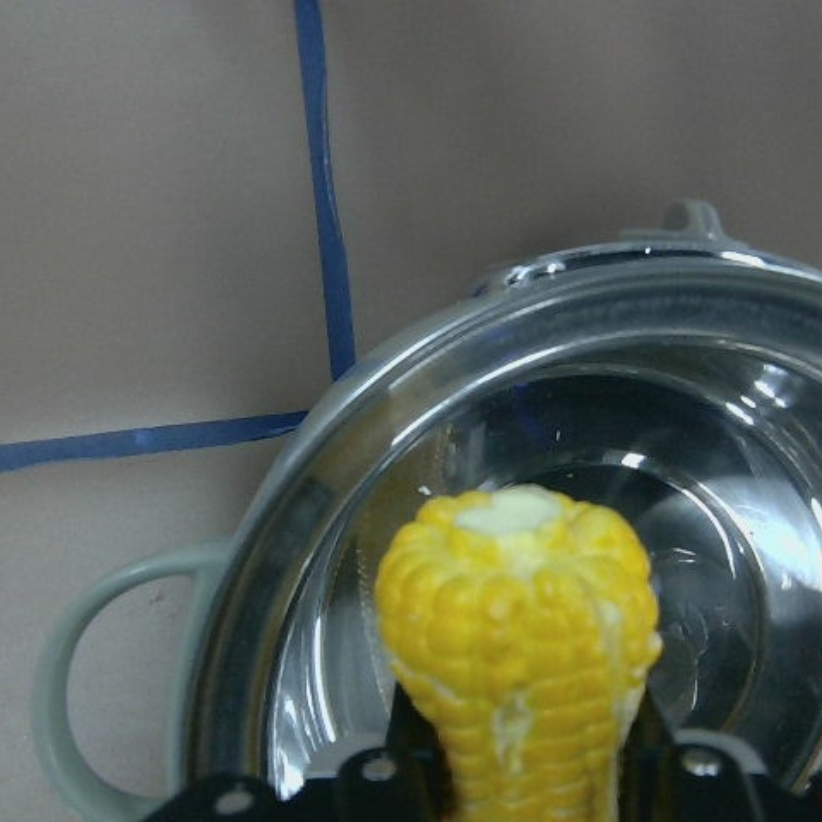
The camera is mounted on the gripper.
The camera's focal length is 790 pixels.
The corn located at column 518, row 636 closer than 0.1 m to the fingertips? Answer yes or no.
Yes.
